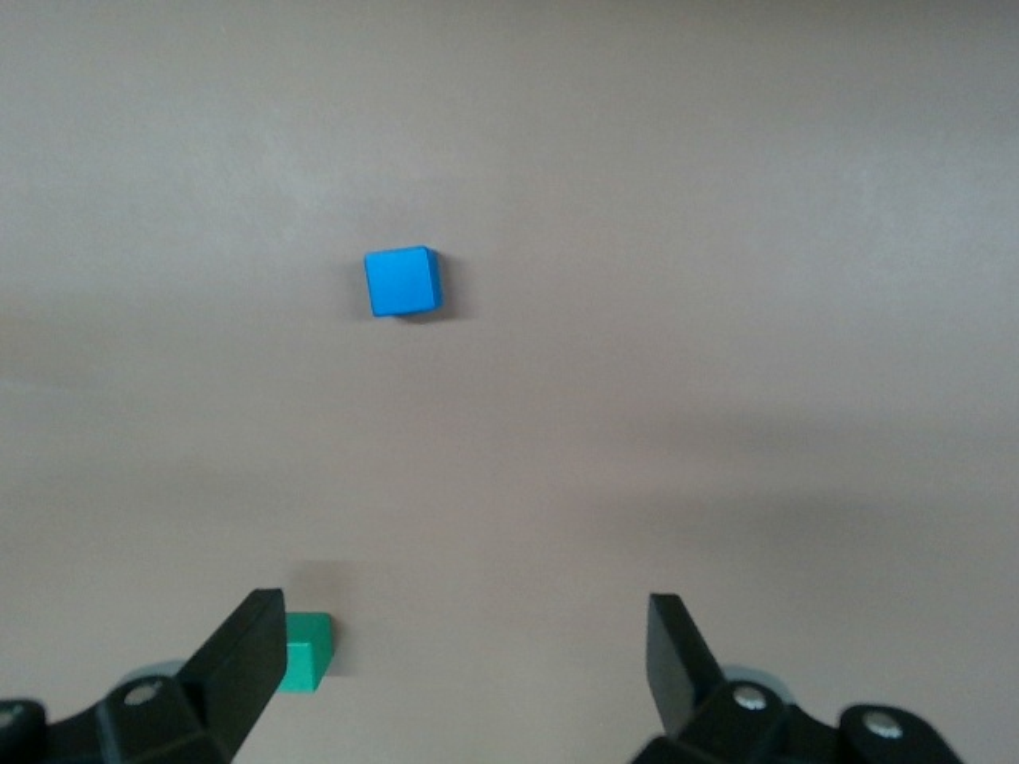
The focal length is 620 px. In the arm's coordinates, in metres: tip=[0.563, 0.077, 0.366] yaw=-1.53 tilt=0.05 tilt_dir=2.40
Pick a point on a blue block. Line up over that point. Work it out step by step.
Blue block: pixel (405, 285)
Where the gripper would land: (511, 388)
Offset right in the picture ≈ -0.078 m
Offset up in the picture ≈ 0.089 m
Picture right, in the arm's axes = (cos(yaw), sin(yaw)) = (cos(-1.53), sin(-1.53)) = (0.041, -0.999)
Picture up, in the arm's axes = (-sin(yaw), cos(yaw)) = (0.999, 0.041)
Move = offset right * picture right + offset up * picture up = -0.078 * (0.041, -0.999) + 0.089 * (0.999, 0.041) = (0.086, 0.082) m
New position = tip + move = (0.563, 0.077) + (0.086, 0.082) = (0.649, 0.159) m
Distance to move = sqrt(0.086^2 + 0.082^2) = 0.119 m
Lined up before the move (within 0.02 m)? 0.119 >= 0.02, so no
